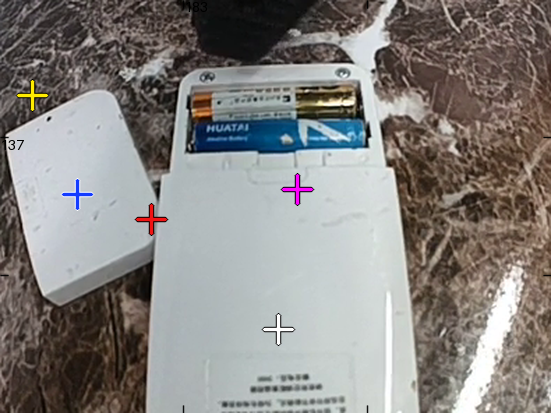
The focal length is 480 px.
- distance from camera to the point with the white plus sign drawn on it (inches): 3.6
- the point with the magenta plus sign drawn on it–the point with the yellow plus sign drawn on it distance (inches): 4.0
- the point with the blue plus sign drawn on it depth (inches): 4.5
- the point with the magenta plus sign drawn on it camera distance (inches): 4.2
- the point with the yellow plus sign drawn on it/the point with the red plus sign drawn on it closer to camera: point with the red plus sign drawn on it
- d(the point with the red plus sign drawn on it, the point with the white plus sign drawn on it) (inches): 1.6
